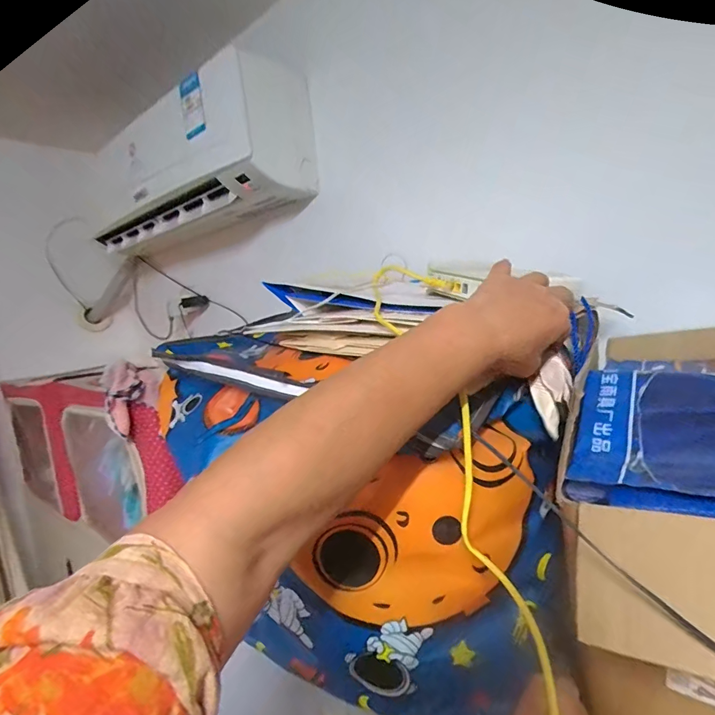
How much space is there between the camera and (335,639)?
38.1 centimetres

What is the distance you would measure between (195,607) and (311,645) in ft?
0.906

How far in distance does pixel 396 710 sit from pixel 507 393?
31.5 centimetres

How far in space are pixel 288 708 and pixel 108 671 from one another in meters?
1.071

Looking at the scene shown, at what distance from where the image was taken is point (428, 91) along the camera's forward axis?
922 millimetres

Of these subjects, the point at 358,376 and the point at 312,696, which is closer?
the point at 358,376

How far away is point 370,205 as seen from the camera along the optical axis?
3.416ft

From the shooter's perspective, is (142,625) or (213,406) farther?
(213,406)

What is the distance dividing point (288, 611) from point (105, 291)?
148.2 cm

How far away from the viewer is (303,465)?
0.219 m

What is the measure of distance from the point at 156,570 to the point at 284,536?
6.1 cm

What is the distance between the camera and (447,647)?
367 millimetres

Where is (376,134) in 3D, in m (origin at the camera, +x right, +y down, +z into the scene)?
(0.044, -0.513, 0.961)

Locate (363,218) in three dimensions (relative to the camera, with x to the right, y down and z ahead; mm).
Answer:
(14, -349, 1053)

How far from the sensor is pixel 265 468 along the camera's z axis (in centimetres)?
21.0

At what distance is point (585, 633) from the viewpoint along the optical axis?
0.270 meters

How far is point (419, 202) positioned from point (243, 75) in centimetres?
48.8

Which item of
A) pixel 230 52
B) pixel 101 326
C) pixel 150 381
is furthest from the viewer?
pixel 101 326

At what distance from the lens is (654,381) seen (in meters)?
0.391

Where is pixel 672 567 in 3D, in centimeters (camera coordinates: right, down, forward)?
(20.3, 13.5, 27.0)

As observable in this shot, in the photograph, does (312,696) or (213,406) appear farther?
(312,696)

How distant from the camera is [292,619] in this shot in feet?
1.312

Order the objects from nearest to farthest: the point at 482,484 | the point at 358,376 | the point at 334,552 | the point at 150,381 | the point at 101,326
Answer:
the point at 358,376, the point at 482,484, the point at 334,552, the point at 150,381, the point at 101,326
